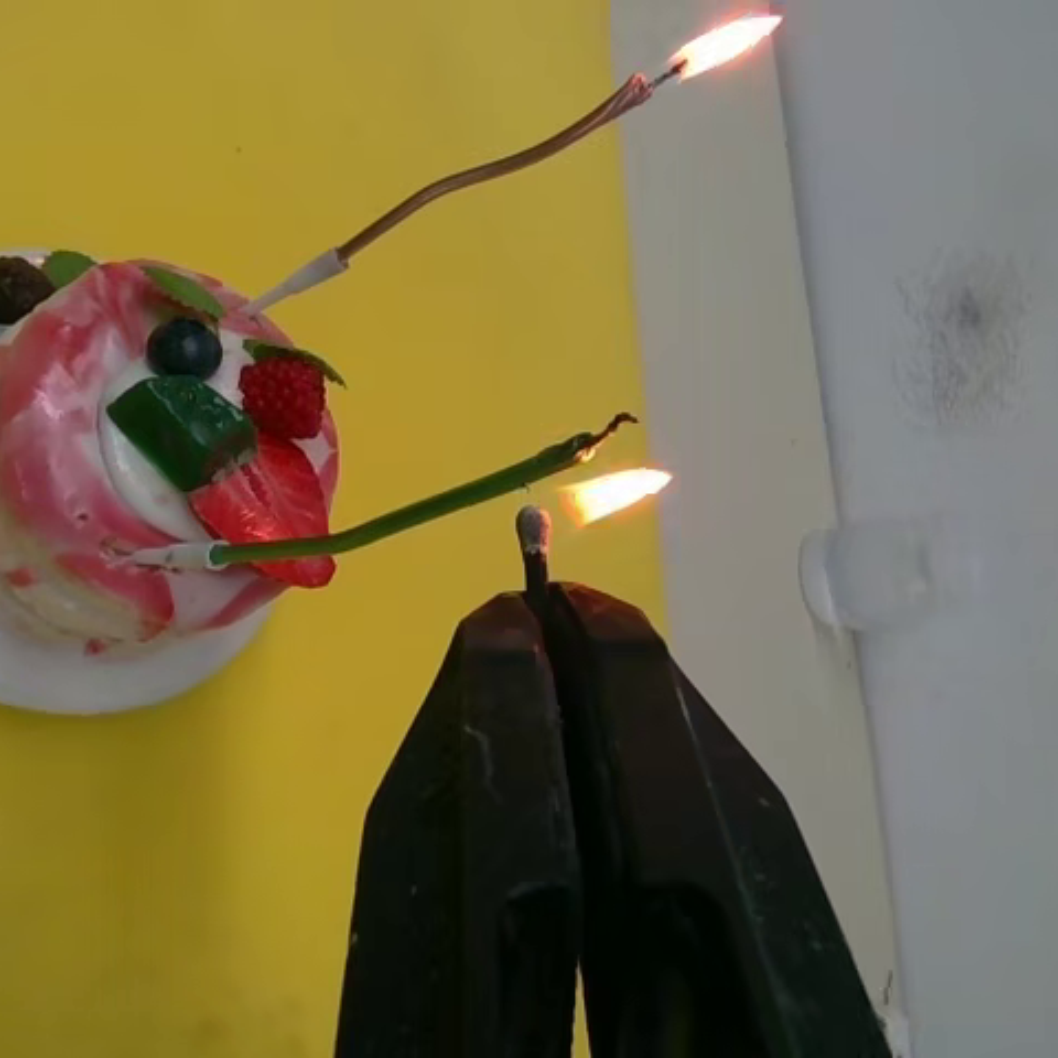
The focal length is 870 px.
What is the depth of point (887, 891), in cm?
60.9
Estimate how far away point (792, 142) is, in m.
0.712
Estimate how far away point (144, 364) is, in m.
0.177
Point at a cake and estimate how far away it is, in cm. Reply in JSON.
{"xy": [45, 490], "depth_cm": 16.6}
